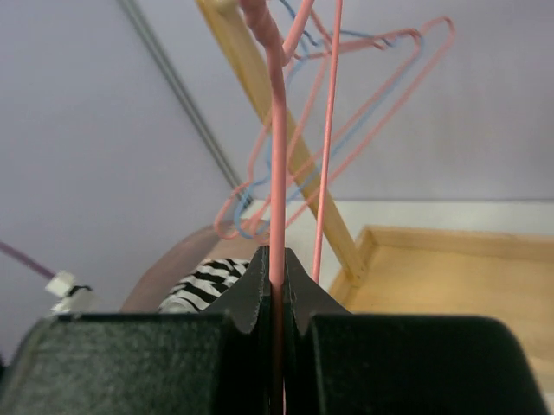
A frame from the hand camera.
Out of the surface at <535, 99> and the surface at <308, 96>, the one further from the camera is the surface at <308, 96>.
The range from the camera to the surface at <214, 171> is 110.5cm.
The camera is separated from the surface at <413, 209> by 80.9cm.
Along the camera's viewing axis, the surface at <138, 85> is 89.7cm out.
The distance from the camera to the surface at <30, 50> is 71.4cm.
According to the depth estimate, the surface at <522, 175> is 65.3cm from the camera.
